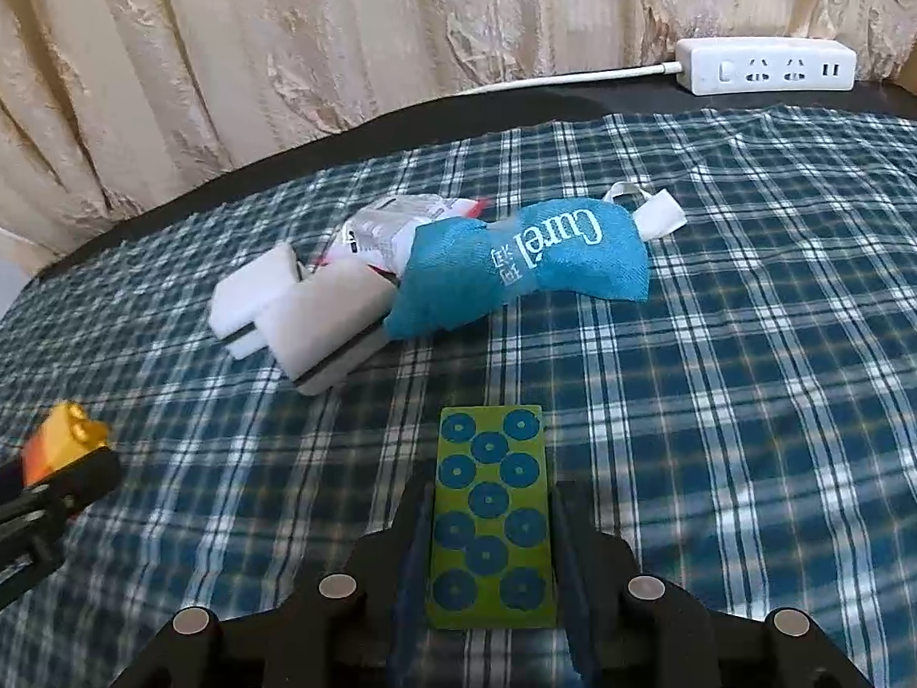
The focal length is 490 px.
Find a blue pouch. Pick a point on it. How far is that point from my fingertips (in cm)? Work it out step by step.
Where the fingertips would meet: pixel (492, 501), depth ≈ 12.9 cm
Blue pouch: pixel (467, 268), depth ≈ 18.1 cm
Ahead = object depth − fingertip depth = 18.1 − 12.9 = 5.2 cm
Right of the fingertips ≈ -0.9 cm
Down from the fingertips ≈ -7.2 cm
Total distance = √(ahead² + right² + down²) = √(5.2² + (-0.9)² + (-7.2)²) = 8.9 cm
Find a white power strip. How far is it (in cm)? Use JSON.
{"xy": [716, 63], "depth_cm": 31.1}
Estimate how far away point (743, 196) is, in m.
0.234
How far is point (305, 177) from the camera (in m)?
0.367
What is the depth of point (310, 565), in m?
0.155
